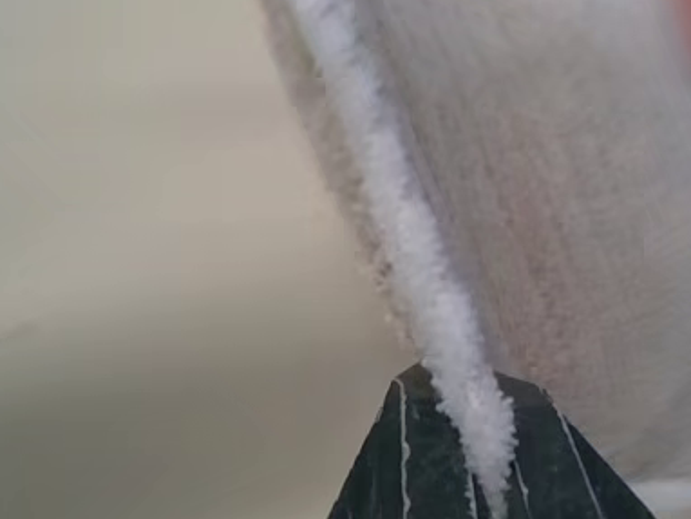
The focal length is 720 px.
estimated 3D distance, point x=549, y=433 to point x=413, y=395: 1.5 centimetres
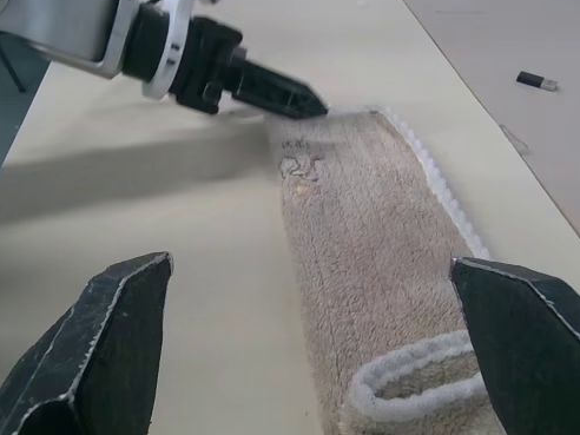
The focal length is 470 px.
estimated 3D distance, point x=157, y=74 to point x=508, y=403: 27.6 centimetres
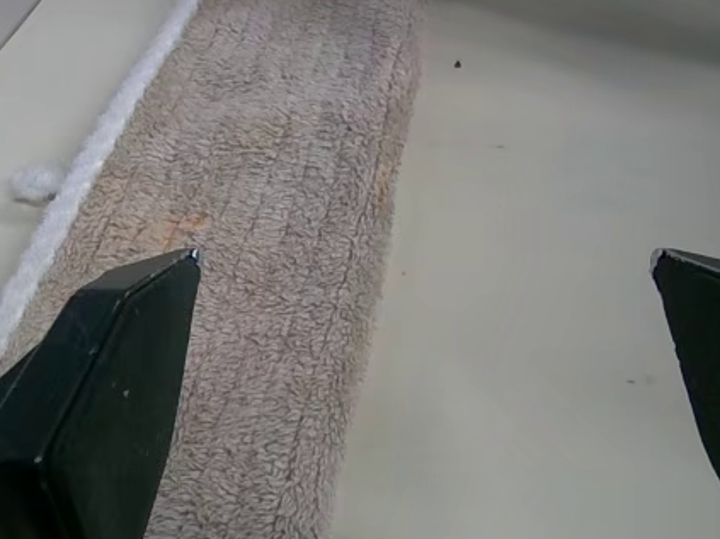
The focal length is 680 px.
estimated 3D distance, point x=200, y=123 to point x=285, y=514: 13.6 centimetres
